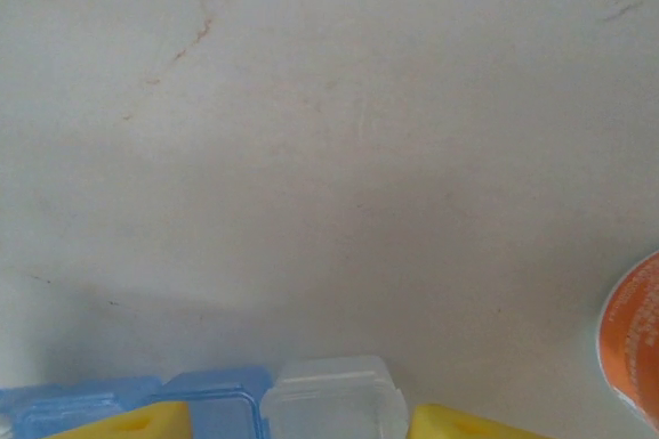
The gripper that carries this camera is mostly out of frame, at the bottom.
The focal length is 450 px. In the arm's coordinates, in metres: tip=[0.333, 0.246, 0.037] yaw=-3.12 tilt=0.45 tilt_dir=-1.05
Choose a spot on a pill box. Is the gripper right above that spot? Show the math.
Pill box: at (338, 430)
Spot straight below the gripper: (316, 397)
Error right in the picture ≈ 0.006 m
Error up in the picture ≈ -0.008 m
Picture right, in the arm's axes = (cos(yaw), sin(yaw)) = (cos(-3.12), sin(-3.12)) = (-1.000, -0.022)
Picture up, in the arm's axes = (-sin(yaw), cos(yaw)) = (0.022, -1.000)
Move = error right × picture right + error up × picture up = 0.006 × (-1.000, -0.022) + (-0.008) × (0.022, -1.000) = (-0.006, 0.008) m
New position = tip + move = (0.333, 0.246) + (-0.006, 0.008) = (0.327, 0.254) m
Distance to move = √((-0.006)² + 0.008²) = 0.010 m
Lined up (within 0.02 m)? 0.010 < 0.02, so yes
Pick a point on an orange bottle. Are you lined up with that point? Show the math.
Orange bottle: at (636, 339)
Spot straight below the gripper: (316, 397)
Error right in the picture ≈ 0.063 m
Error up in the picture ≈ 0.021 m
Picture right, in the arm's axes = (cos(yaw), sin(yaw)) = (cos(-3.12), sin(-3.12)) = (-1.000, -0.022)
Picture up, in the arm's axes = (-sin(yaw), cos(yaw)) = (0.022, -1.000)
Move = error right × picture right + error up × picture up = 0.063 × (-1.000, -0.022) + 0.021 × (0.022, -1.000) = (-0.063, -0.022) m
New position = tip + move = (0.333, 0.246) + (-0.063, -0.022) = (0.270, 0.224) m
Distance to move = √((-0.063)² + (-0.022)²) = 0.067 m
Lined up (within 0.02 m)? 0.067 ≥ 0.02, so no
